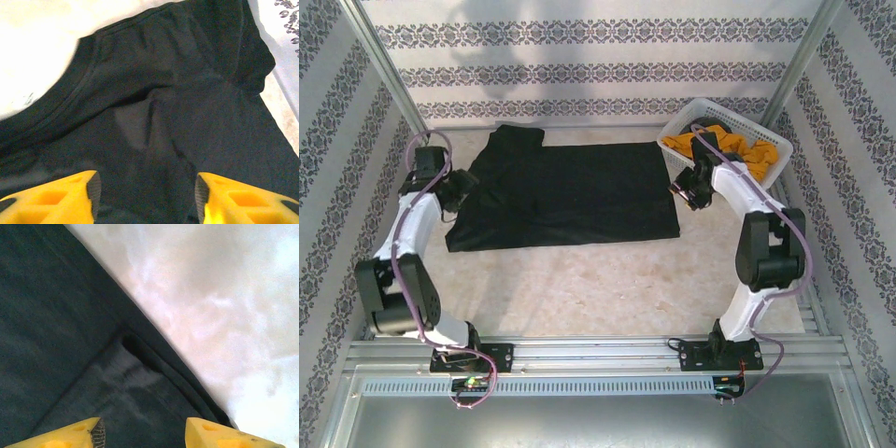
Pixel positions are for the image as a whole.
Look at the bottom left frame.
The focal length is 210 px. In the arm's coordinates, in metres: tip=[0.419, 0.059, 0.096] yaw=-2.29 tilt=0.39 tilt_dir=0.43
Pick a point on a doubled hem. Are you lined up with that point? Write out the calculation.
Doubled hem: pixel (153, 364)
Where the gripper would land: (180, 364)
Gap right in the image: about -0.022 m
Gap up in the image: about -0.002 m
Image right, in the arm's axes = (cos(yaw), sin(yaw)) = (cos(-2.29), sin(-2.29)) = (-0.659, -0.752)
Image up, in the arm's axes = (-sin(yaw), cos(yaw)) = (0.752, -0.659)
Move = gap right * image right + gap up * image up = -0.022 * (-0.659, -0.752) + (-0.002) * (0.752, -0.659) = (0.013, 0.018) m
New position = tip + move = (0.419, 0.059) + (0.013, 0.018) = (0.432, 0.077) m
Distance to move = sqrt(0.013^2 + 0.018^2) = 0.022 m
Lined up (within 0.02 m)? 0.022 >= 0.02, so no
